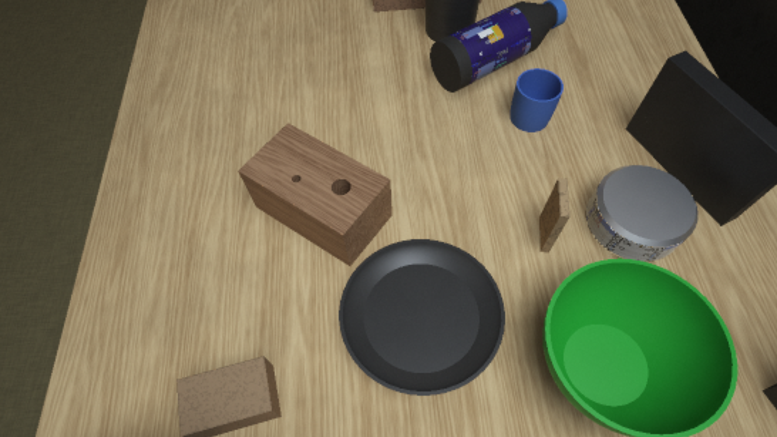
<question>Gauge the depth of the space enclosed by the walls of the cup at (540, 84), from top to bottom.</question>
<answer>About 4.0cm.</answer>
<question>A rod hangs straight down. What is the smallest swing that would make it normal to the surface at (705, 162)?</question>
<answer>About 90°.</answer>
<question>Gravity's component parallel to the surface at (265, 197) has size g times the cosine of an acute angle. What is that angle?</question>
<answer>About 0°.</answer>
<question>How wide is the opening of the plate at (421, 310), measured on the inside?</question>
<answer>About 12.9cm.</answer>
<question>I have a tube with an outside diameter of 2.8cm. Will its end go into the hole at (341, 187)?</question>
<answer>No.</answer>
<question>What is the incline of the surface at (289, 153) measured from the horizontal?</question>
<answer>About 0°.</answer>
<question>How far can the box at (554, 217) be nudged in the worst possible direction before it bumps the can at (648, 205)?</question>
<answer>About 3.4cm.</answer>
